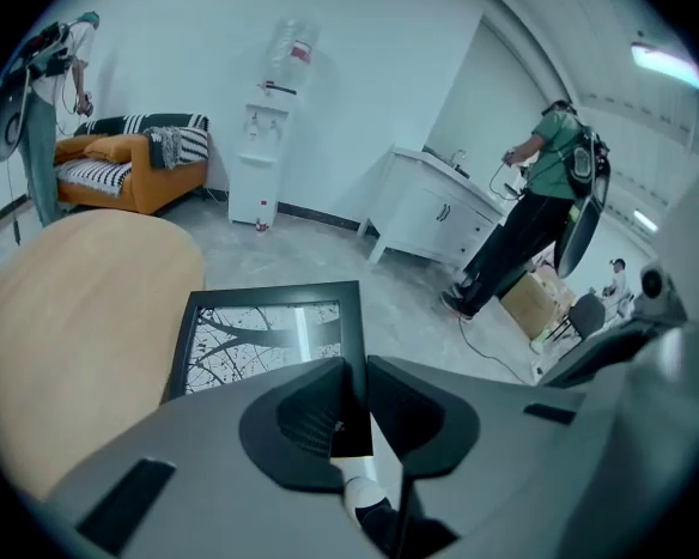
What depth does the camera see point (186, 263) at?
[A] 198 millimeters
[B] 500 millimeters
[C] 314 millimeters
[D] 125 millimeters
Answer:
A
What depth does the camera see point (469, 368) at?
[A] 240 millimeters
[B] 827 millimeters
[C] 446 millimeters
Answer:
B
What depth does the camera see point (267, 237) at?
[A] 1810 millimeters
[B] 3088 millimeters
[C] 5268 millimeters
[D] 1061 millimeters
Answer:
D
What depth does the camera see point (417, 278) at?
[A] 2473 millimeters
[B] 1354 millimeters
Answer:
B
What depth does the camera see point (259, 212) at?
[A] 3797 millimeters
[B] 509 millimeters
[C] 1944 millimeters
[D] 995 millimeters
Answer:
D
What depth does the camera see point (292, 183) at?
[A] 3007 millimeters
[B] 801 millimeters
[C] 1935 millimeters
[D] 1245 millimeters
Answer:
D
